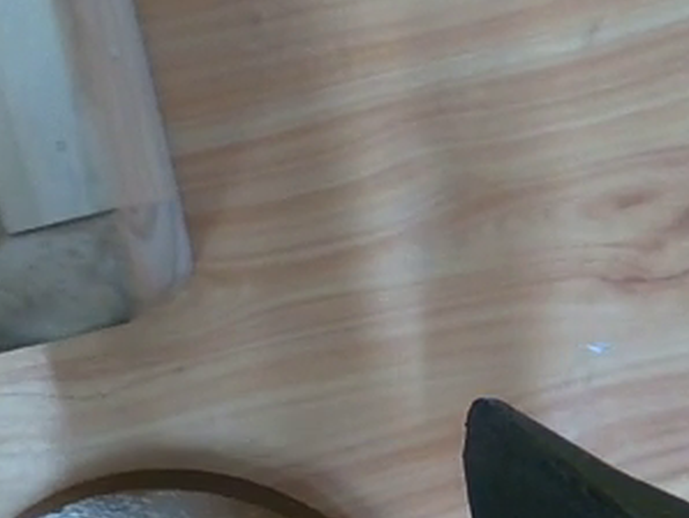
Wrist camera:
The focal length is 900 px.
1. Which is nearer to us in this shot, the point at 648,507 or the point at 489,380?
the point at 648,507
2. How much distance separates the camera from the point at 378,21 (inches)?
6.7 in
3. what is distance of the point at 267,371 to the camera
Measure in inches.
6.9 in
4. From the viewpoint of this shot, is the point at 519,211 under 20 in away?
yep
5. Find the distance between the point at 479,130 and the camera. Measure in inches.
6.8 in
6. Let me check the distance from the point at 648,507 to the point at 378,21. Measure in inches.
4.1 in
